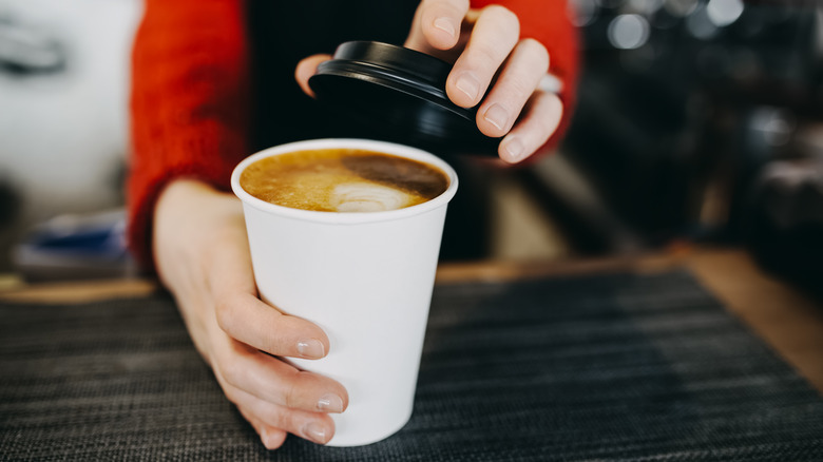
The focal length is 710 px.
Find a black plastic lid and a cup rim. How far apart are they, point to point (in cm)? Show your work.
Black plastic lid: pixel (398, 98), depth ≈ 30.5 cm
Cup rim: pixel (349, 214), depth ≈ 26.1 cm
Gap in the image plane ≈ 5.4 cm
Depth gap = 30.5 − 26.1 = 4.4 cm
Straight-line distance = √(gap in the image plane² + depth gap²) = √(5.4² + 4.4²) = 7.0 cm
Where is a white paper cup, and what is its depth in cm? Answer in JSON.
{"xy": [353, 289], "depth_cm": 27.8}
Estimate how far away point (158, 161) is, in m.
0.396
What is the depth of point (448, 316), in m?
0.411
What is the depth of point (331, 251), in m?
0.268
